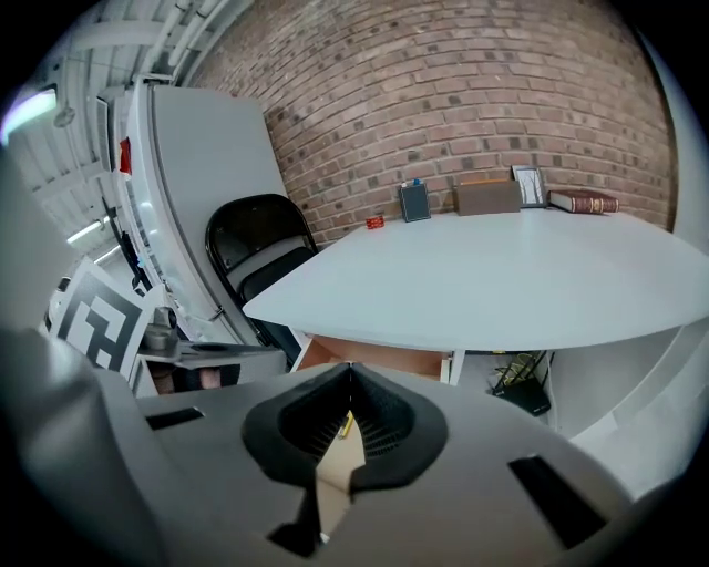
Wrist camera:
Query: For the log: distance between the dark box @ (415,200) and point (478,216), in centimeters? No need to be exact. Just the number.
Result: 20
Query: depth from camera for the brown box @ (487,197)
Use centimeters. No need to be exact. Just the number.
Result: 39
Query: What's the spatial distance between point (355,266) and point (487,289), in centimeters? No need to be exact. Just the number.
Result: 21
